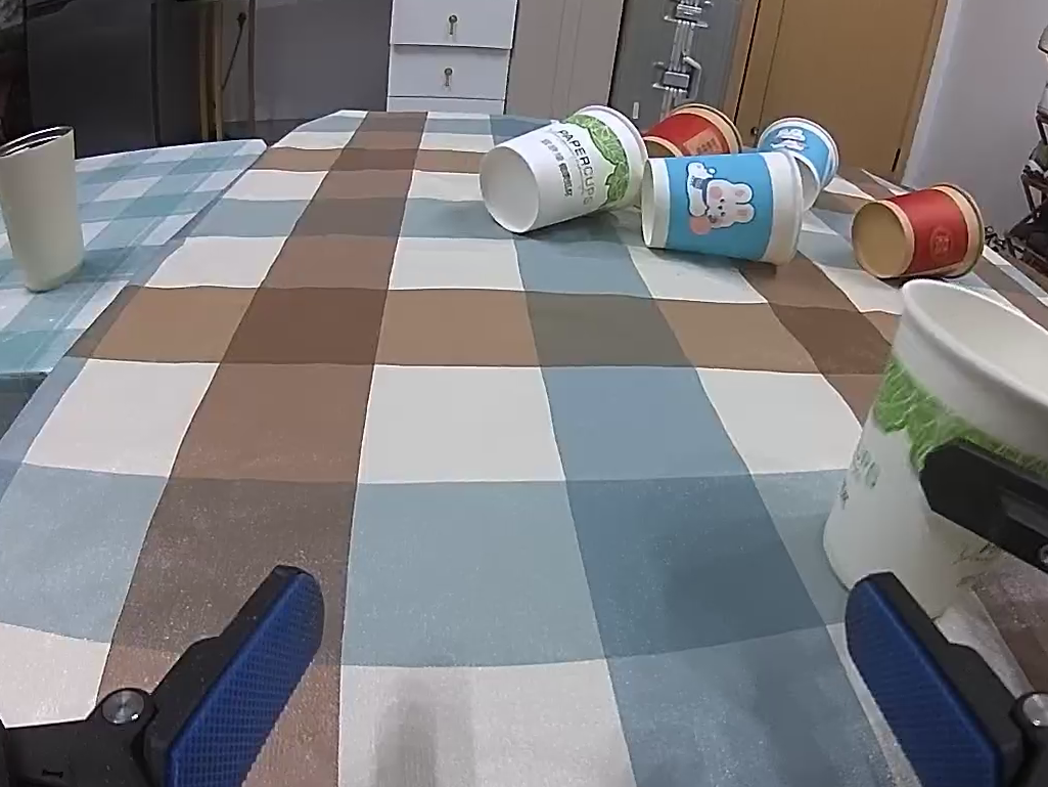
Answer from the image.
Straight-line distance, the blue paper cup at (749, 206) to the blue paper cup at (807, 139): 194 millimeters.
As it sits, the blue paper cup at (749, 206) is 63 millimeters tall.
